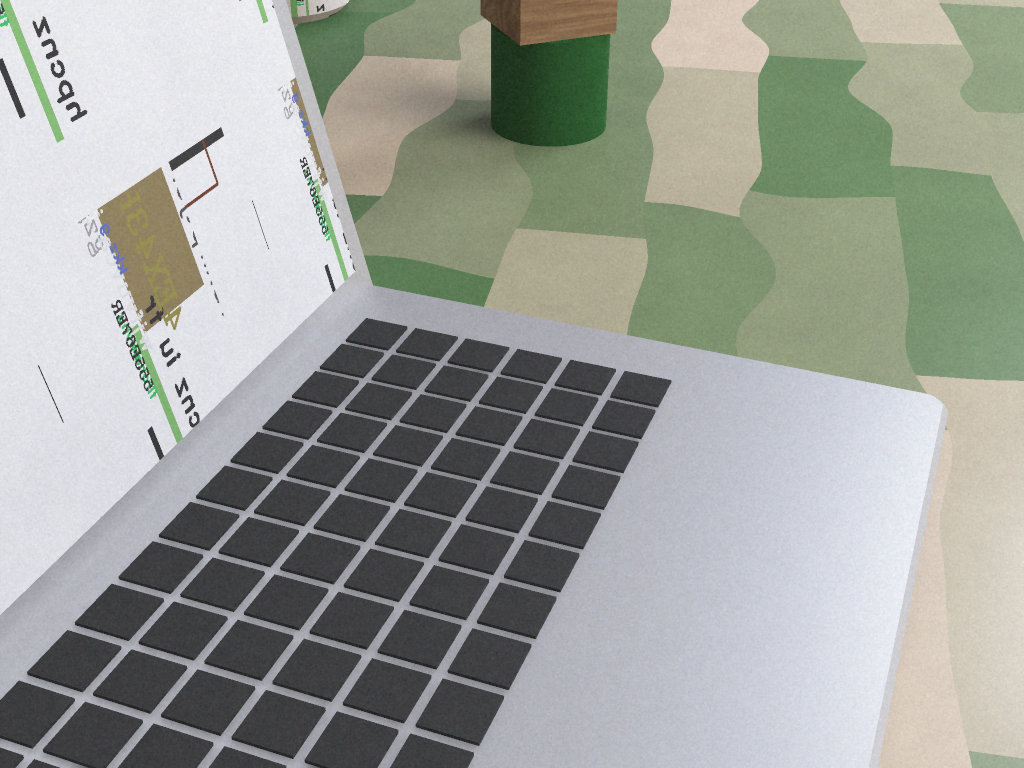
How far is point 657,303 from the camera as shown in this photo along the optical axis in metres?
0.515

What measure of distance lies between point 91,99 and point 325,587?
5.78 inches

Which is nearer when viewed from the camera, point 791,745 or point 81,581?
point 791,745

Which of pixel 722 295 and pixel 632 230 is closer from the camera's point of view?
pixel 722 295

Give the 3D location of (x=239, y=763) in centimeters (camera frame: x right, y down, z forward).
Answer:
(-6.2, 8.6, 30.6)

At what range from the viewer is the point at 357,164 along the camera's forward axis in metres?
0.623

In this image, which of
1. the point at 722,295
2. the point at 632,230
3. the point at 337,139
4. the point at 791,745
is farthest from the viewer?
the point at 337,139

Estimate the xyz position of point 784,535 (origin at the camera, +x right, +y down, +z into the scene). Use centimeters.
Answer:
(7.6, 4.2, 37.8)

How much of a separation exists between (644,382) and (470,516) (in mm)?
90

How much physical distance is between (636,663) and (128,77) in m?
0.214

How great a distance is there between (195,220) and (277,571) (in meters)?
0.114

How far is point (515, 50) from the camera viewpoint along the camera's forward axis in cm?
62.3

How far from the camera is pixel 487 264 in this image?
1.773 ft

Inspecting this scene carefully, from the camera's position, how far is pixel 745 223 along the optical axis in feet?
1.883

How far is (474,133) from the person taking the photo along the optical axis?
2.151ft

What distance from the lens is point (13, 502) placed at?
1.115ft

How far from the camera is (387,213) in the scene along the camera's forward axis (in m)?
0.579

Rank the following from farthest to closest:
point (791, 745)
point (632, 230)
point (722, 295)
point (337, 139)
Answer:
point (337, 139) → point (632, 230) → point (722, 295) → point (791, 745)

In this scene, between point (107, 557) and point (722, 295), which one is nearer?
point (107, 557)

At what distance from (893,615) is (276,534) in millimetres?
167

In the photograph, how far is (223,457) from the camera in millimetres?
407

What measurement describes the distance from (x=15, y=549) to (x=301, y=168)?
0.174 m

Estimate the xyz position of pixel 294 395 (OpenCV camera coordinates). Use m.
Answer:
(-0.070, 0.004, 0.434)
